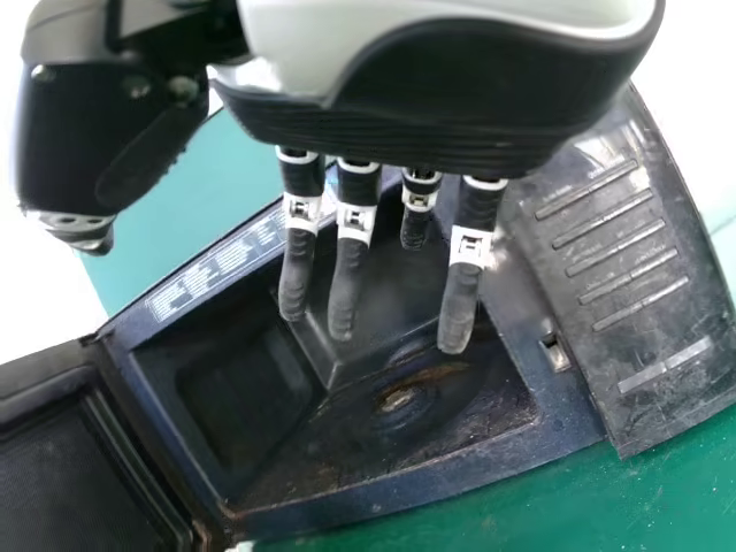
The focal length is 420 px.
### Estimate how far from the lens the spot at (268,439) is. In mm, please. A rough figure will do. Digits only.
407

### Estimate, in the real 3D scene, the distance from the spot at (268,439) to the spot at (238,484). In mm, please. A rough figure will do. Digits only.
68

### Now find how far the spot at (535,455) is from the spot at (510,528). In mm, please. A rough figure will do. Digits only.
54

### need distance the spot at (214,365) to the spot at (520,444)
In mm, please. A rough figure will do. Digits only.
297

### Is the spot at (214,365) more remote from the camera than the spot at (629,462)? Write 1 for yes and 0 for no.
1

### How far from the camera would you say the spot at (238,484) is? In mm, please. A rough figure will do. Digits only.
343

